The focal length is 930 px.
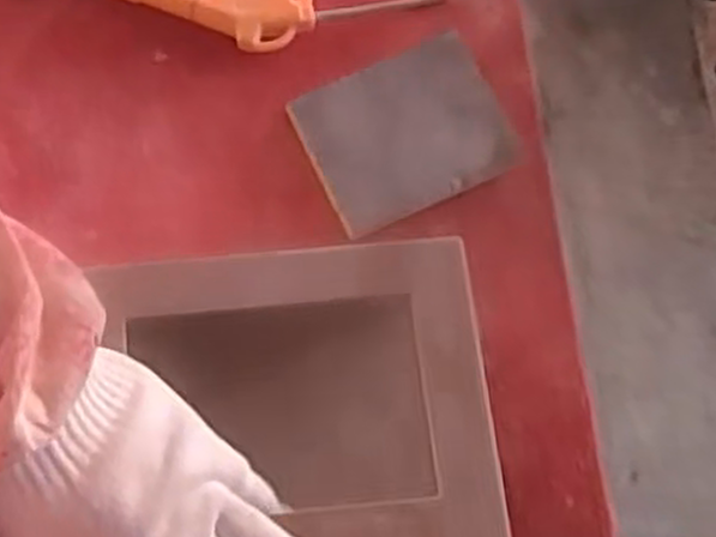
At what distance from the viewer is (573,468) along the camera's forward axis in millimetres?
572

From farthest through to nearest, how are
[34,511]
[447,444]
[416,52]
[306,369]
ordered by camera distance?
[416,52] → [306,369] → [447,444] → [34,511]

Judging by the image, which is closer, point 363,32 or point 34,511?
point 34,511

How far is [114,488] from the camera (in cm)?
38.6

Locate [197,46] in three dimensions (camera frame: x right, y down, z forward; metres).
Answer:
(-0.105, -0.146, 0.594)

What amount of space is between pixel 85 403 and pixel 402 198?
0.879 feet

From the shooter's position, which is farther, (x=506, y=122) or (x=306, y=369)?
(x=506, y=122)

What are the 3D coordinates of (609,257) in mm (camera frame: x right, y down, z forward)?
(156, -9, 620)

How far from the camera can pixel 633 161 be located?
63.7cm

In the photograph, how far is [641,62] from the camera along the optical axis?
65.1cm

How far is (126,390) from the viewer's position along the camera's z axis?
408 mm

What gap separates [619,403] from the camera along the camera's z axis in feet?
1.928

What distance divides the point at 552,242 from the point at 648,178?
0.303 ft

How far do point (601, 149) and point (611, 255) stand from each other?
7.3cm

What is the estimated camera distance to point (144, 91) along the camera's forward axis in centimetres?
58.5

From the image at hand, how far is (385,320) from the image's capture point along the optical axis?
554 mm

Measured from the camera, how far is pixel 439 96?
602mm

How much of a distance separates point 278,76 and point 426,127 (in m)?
0.100

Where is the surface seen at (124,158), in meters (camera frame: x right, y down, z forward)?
(-0.150, -0.070, 0.581)

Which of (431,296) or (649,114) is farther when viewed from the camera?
(649,114)

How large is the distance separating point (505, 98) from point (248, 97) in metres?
0.165

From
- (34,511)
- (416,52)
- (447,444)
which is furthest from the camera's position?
(416,52)

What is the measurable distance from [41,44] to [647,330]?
424mm
